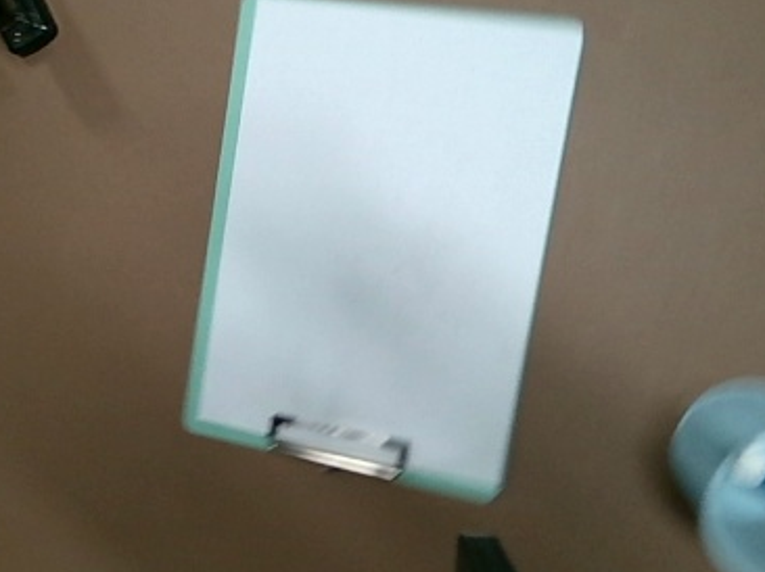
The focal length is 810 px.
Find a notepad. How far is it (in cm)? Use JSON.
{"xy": [396, 130], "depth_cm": 52.8}
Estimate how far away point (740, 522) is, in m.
0.477
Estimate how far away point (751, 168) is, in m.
0.479
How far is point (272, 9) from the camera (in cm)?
54.4
